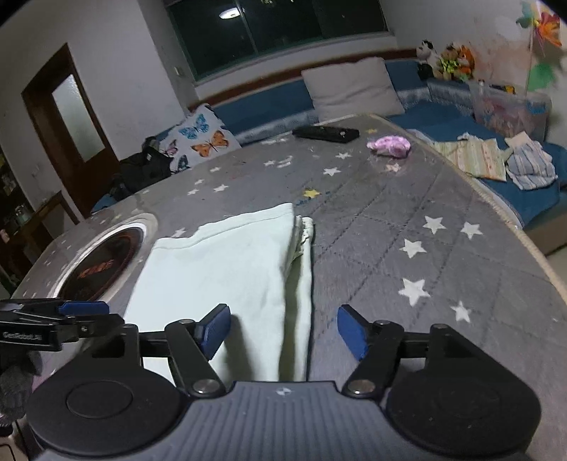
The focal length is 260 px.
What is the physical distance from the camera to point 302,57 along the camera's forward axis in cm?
202.6

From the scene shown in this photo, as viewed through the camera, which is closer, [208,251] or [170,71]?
[208,251]

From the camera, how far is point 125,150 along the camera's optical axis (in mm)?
1988

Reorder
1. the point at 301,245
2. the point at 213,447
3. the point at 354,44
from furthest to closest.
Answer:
the point at 354,44, the point at 301,245, the point at 213,447

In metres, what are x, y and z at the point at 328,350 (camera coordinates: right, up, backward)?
(0.030, -0.070, -0.164)

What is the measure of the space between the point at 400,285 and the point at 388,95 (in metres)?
1.781

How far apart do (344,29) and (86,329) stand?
2962mm

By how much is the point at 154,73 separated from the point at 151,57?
15.7 cm

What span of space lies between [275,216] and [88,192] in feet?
10.325

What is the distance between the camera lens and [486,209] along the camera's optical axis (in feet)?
0.683

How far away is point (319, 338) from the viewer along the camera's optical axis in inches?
6.85

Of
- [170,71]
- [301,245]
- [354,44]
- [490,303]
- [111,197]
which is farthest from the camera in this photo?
[354,44]

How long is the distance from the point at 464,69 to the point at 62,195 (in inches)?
152.20

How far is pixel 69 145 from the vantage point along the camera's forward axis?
6.773 ft

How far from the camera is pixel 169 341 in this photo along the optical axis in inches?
3.18

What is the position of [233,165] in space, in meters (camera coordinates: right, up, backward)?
(-0.105, 0.168, -0.528)

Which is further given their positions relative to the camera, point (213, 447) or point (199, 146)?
point (199, 146)

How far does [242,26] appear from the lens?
1.927m

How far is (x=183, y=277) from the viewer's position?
0.764 ft

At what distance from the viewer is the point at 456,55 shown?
1.117 metres

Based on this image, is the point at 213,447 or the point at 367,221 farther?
the point at 367,221

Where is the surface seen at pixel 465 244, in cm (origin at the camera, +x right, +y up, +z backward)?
(15.8, 0.1, -18.9)

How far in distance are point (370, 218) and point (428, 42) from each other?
2127mm
